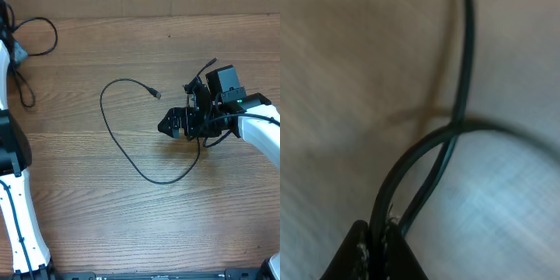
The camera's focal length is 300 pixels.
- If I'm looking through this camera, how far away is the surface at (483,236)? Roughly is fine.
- around 14 centimetres
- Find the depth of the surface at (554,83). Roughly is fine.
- around 14 centimetres
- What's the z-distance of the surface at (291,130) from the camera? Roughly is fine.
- around 13 centimetres
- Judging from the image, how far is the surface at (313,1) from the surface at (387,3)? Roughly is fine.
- around 3 centimetres
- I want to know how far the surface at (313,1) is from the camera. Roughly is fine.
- around 13 centimetres
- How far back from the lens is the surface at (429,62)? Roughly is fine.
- around 14 centimetres
